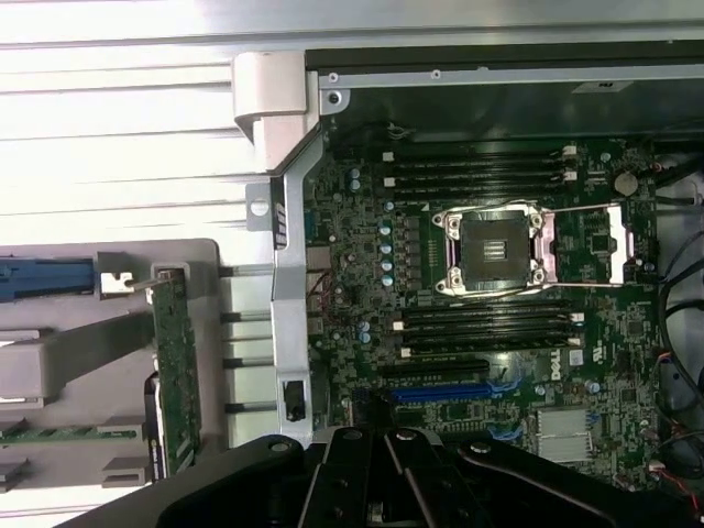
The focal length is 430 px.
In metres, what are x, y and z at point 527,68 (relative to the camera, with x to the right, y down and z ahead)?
(0.086, -0.097, 0.209)

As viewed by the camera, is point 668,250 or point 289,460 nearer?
point 289,460

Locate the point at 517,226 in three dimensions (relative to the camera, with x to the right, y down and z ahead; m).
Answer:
(0.138, -0.036, 0.359)

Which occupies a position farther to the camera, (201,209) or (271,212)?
(201,209)

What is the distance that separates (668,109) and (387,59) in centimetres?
21.3

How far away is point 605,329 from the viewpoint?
36.7 cm

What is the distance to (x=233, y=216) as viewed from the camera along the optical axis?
1.219 feet

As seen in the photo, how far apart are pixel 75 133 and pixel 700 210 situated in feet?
1.801

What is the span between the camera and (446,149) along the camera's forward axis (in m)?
0.353

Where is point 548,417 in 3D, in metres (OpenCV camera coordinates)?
(0.166, 0.125, 0.361)

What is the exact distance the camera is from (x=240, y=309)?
14.76 inches

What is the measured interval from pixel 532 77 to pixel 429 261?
17.5 cm

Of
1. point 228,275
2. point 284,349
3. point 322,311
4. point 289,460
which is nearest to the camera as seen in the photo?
point 289,460

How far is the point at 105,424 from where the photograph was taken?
352 mm

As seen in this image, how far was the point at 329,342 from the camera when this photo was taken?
1.177 feet

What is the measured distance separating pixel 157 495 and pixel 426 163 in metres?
0.316

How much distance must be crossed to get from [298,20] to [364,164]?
0.449ft

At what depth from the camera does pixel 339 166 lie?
0.355 m

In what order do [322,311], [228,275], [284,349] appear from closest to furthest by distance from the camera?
[284,349] → [322,311] → [228,275]

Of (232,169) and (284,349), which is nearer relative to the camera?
(284,349)

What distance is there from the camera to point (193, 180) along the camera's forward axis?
0.370 meters

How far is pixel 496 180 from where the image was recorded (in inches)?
14.05

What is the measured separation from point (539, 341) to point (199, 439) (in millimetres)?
292
